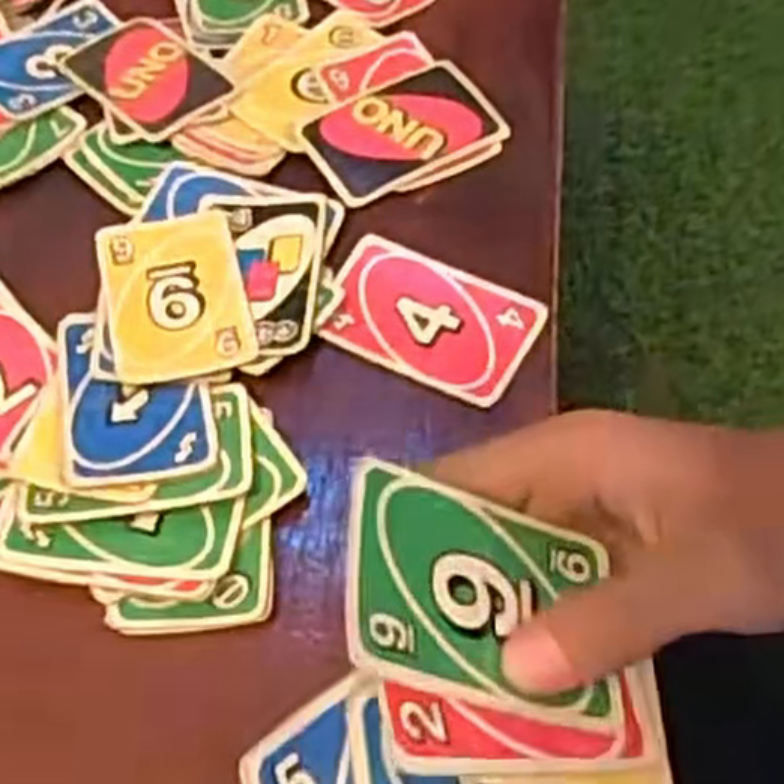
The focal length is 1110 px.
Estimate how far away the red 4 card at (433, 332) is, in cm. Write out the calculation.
Edges: (331, 279), (526, 360)
Real span ≈ 8.4 cm
Span in pixels = sqrt((526 - 331)^2 + (360 - 279)^2) = 211 px
Depth = focal length * real span / span in pixels = 1110 * 8.4 / 211 = 44.2 cm
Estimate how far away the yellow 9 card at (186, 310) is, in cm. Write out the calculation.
Edges: (163, 221), (186, 382)
Real span ≈ 6.5 cm
Span in pixels = sqrt((186 - 163)^2 + (382 - 221)^2) = 163 px
Depth = focal length * real span / span in pixels = 1110 * 6.5 / 163 = 44.3 cm
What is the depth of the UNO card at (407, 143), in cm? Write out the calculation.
Edges: (322, 177), (486, 99)
Real span ≈ 8.0 cm
Span in pixels = sqrt((486 - 322)^2 + (177 - 99)^2) = 182 px
Depth = focal length * real span / span in pixels = 1110 * 8.0 / 182 = 48.8 cm
